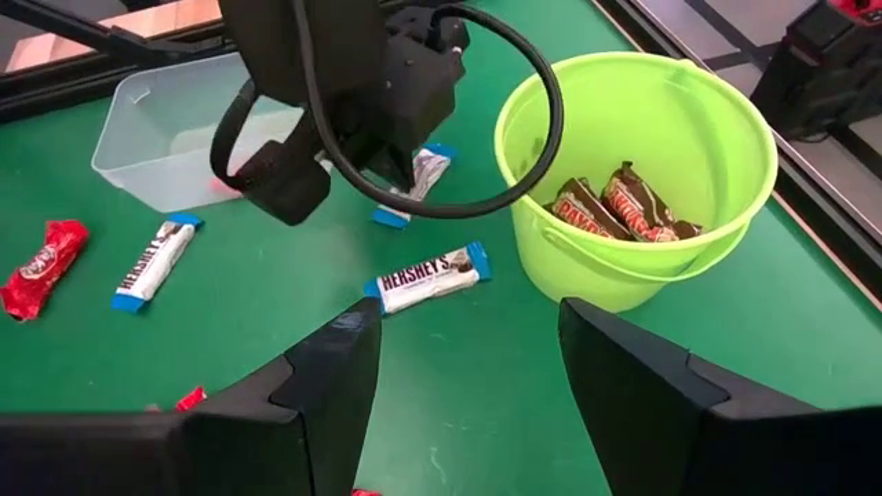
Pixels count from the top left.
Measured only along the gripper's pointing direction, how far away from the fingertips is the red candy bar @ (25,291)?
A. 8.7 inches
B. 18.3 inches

A. 8.7 inches

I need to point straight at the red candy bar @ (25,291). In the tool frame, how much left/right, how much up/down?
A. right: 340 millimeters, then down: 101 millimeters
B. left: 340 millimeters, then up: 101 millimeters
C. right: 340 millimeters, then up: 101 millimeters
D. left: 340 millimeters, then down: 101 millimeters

D. left: 340 millimeters, then down: 101 millimeters

